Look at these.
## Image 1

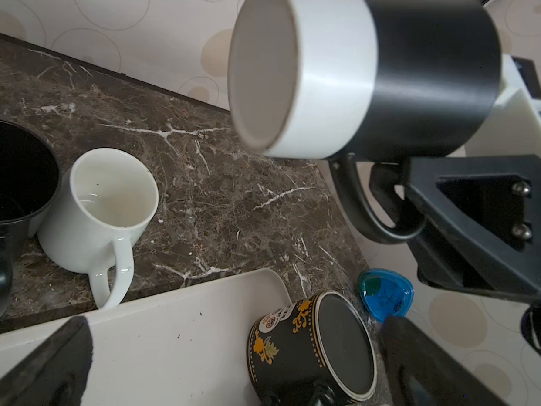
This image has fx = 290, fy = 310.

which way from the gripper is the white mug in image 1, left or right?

Left

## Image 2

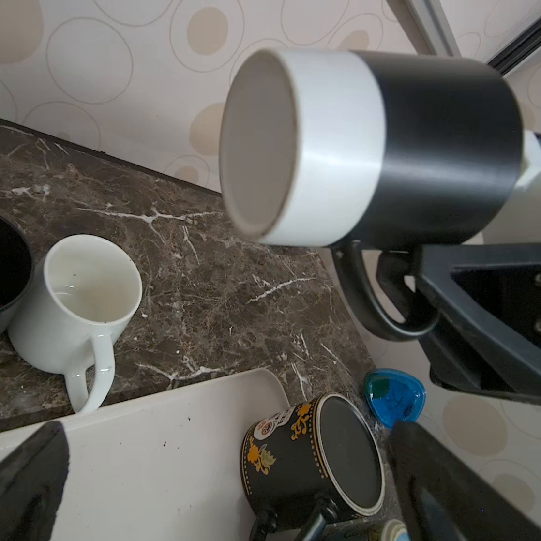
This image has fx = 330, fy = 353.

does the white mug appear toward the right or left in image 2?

Left

